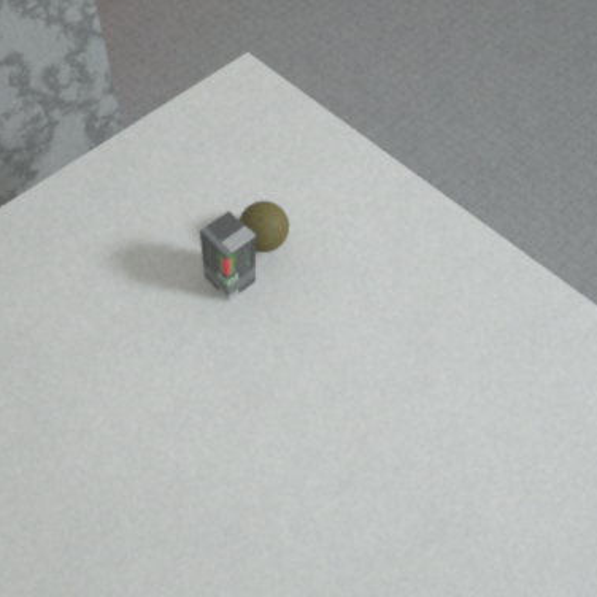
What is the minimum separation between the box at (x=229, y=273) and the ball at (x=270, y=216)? 0.4 inches.
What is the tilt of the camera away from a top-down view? 31°.
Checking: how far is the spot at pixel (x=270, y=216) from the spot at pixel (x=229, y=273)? 2.5 inches.
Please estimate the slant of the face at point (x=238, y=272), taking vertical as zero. 0°.
